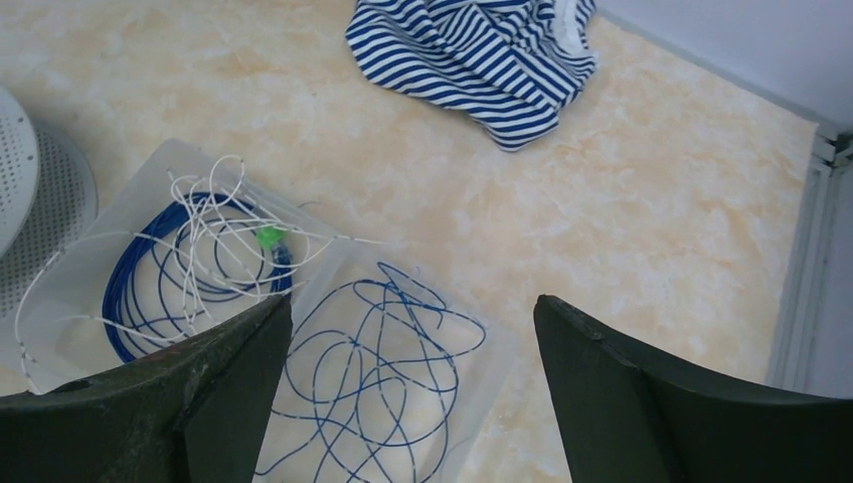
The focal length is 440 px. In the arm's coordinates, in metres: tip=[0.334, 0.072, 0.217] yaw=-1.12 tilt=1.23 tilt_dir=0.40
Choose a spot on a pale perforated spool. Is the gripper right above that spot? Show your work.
Pale perforated spool: at (63, 213)
Spot straight below the gripper: (384, 360)
Offset right in the image ~ -0.254 m
Offset up in the image ~ 0.106 m
Image right, in the arm's axes = (cos(yaw), sin(yaw)) = (cos(-1.12), sin(-1.12)) = (0.436, -0.900)
Image up, in the arm's axes = (-sin(yaw), cos(yaw)) = (0.900, 0.436)
Move = offset right * image right + offset up * image up = -0.254 * (0.436, -0.900) + 0.106 * (0.900, 0.436) = (-0.015, 0.275) m
New position = tip + move = (0.334, 0.072) + (-0.015, 0.275) = (0.319, 0.347) m
Length of the move = sqrt((-0.015)**2 + 0.275**2) = 0.275 m
Lined up (within 0.02 m)? 0.275 >= 0.02, so no
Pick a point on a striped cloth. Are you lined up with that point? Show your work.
Striped cloth: at (493, 57)
Spot straight below the gripper: (384, 360)
Offset right in the image ~ 0.082 m
Offset up in the image ~ 0.249 m
Image right, in the arm's axes = (cos(yaw), sin(yaw)) = (cos(-1.12), sin(-1.12)) = (0.436, -0.900)
Image up, in the arm's axes = (-sin(yaw), cos(yaw)) = (0.900, 0.436)
Move = offset right * image right + offset up * image up = 0.082 * (0.436, -0.900) + 0.249 * (0.900, 0.436) = (0.260, 0.035) m
New position = tip + move = (0.334, 0.072) + (0.260, 0.035) = (0.594, 0.107) m
Length of the move = sqrt(0.260**2 + 0.035**2) = 0.262 m
Lined up (within 0.02 m)? 0.262 >= 0.02, so no
